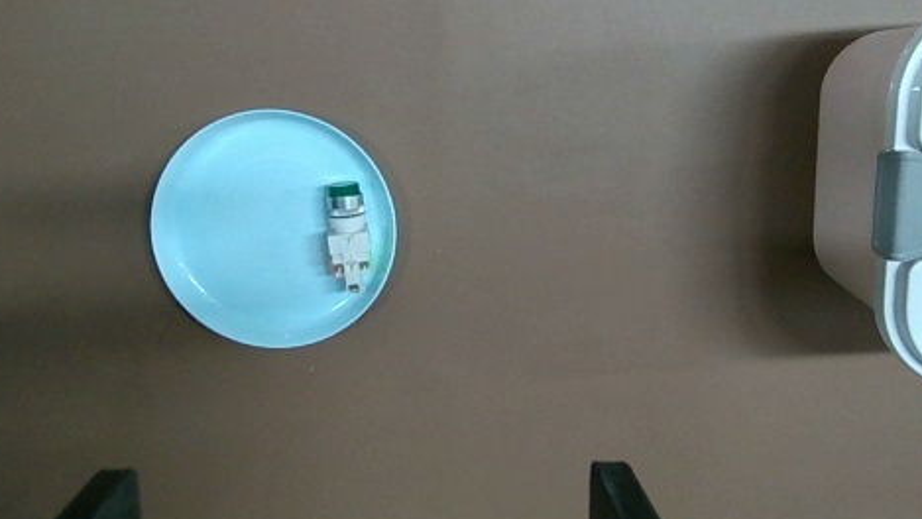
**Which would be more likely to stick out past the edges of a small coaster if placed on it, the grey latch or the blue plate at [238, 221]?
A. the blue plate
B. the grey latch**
A

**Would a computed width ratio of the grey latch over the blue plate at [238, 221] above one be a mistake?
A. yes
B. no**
A

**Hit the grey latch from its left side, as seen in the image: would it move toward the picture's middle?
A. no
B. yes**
A

